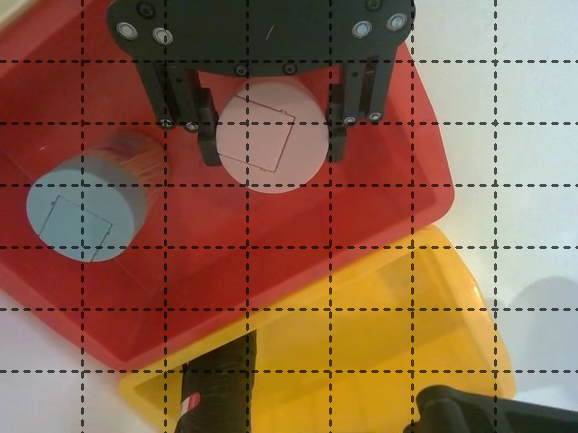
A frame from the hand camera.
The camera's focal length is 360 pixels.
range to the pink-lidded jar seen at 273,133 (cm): 15.9
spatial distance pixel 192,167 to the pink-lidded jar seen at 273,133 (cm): 9.7
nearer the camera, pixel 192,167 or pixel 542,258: pixel 192,167
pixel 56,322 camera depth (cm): 20.9
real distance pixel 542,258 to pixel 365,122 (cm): 19.5
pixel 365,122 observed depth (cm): 23.2
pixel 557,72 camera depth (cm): 23.0
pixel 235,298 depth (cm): 21.8
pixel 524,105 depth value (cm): 23.7
